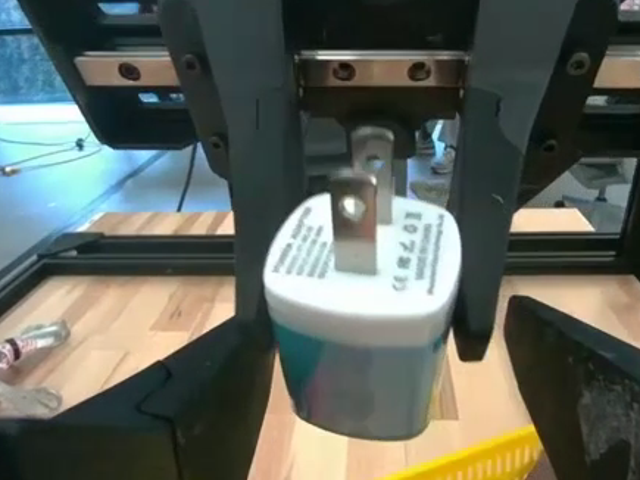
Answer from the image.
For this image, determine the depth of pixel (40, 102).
183.3 in
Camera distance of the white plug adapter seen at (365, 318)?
2.8 in
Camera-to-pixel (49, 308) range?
22.4 in
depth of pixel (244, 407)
3.3 in
